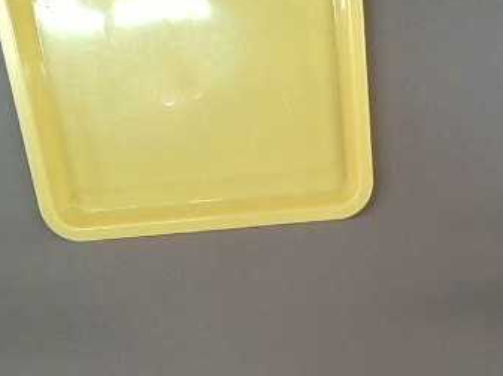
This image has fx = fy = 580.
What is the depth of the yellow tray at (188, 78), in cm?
54.9
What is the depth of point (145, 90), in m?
0.570
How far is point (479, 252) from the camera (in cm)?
63.3
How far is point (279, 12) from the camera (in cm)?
55.4
